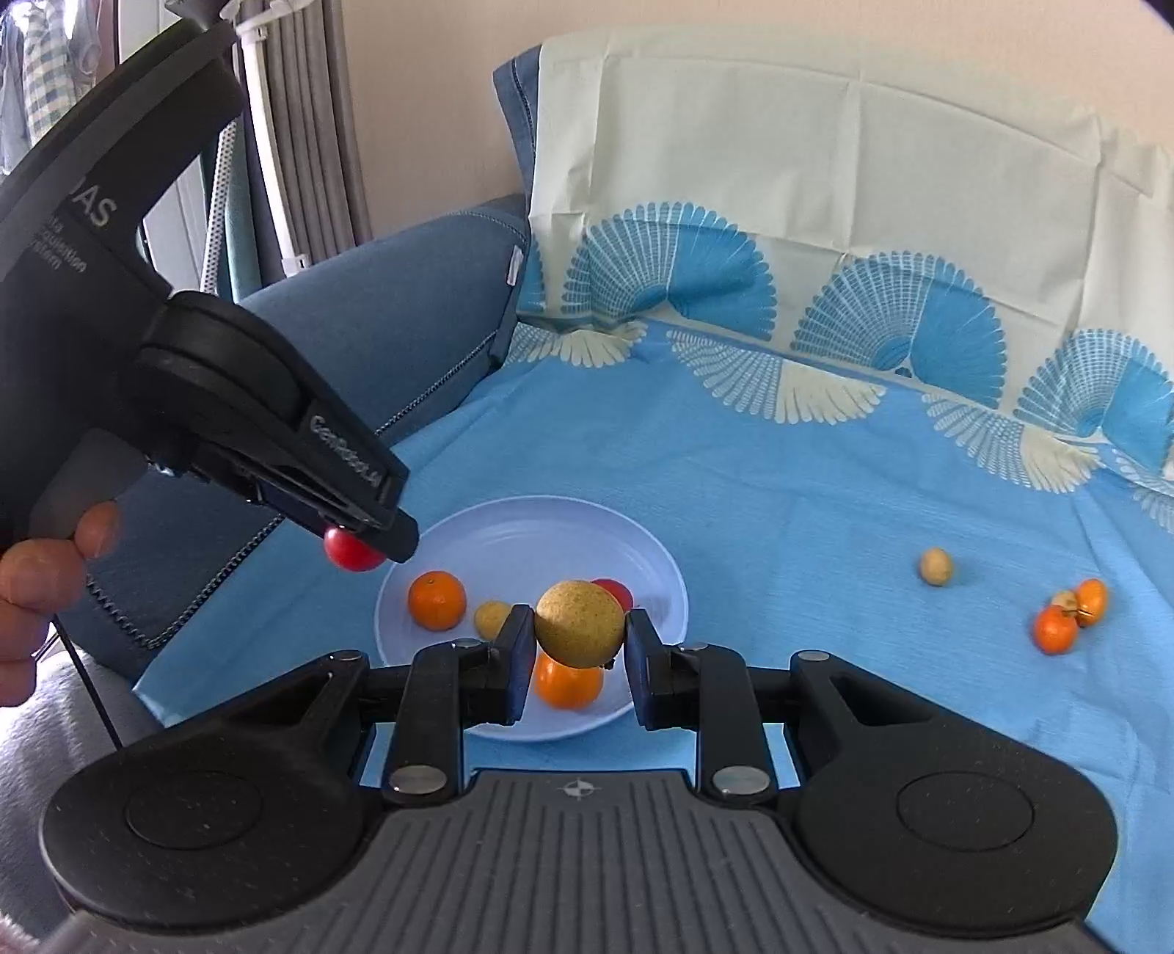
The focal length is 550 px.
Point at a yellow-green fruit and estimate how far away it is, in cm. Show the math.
Location: (577, 617)
Opposite edges: (535, 624), (624, 624)
Size in the image = 624 − 535 = 89 px
Actual size ≈ 2.1 cm
Distance = focal length × actual size ÷ size in the image = 550 × 2.1 ÷ 89 = 13.0 cm
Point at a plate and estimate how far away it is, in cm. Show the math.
Location: (511, 548)
Opposite edges: (381, 586), (676, 564)
Size in the image = √((676 − 381)² + (586 − 564)²) = 296 px
Actual size ≈ 19.3 cm
Distance = focal length × actual size ÷ size in the image = 550 × 19.3 ÷ 296 = 35.9 cm
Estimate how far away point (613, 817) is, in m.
0.052
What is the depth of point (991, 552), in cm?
36.3
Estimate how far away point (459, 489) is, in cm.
44.5
